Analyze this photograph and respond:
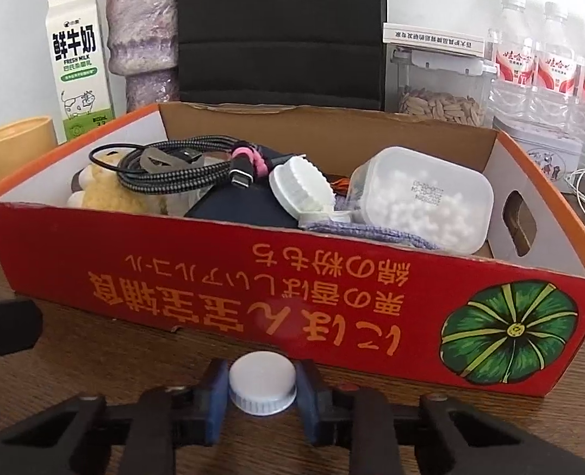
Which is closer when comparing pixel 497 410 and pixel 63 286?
pixel 497 410

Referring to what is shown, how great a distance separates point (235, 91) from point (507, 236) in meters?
0.359

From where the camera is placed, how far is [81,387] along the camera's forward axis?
160 millimetres

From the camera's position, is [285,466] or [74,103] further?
[74,103]

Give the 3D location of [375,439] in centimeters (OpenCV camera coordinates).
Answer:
(1.7, 3.8, 7.0)

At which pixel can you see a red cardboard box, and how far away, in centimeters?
(316,306), 15.9 centimeters

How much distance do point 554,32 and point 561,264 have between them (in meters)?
0.413

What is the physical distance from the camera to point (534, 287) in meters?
0.130

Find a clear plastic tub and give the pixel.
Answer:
[424,200]

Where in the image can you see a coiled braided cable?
(175, 177)

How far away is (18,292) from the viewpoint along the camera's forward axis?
220 millimetres

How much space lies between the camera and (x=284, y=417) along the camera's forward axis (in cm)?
15.2

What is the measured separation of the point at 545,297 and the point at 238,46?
0.433 m

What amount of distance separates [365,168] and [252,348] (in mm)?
103

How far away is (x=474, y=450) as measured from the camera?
0.061 meters

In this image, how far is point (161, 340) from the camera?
0.190 m

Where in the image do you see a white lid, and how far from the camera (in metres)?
(299, 186), 0.215 metres

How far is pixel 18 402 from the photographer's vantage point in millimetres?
147

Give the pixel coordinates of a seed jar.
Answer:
(441, 88)

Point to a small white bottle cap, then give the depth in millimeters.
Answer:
(262,383), 136 millimeters

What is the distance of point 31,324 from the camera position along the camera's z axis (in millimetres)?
119

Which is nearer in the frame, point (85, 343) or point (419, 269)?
point (419, 269)

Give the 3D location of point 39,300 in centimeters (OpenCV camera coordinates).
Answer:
(-15.6, 3.7, 21.3)
